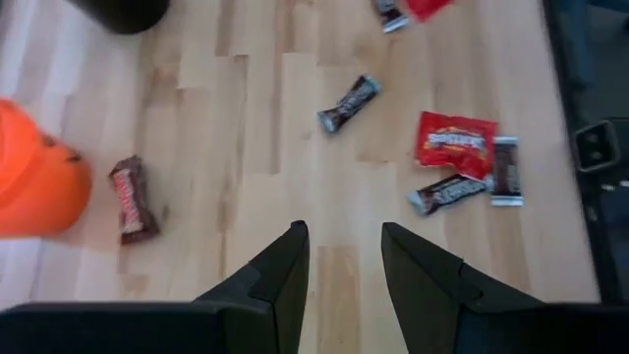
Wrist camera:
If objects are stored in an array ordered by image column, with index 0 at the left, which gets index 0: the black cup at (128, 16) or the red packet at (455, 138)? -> the black cup
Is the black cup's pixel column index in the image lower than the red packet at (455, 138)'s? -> yes
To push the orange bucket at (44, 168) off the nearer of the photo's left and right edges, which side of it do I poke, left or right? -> right
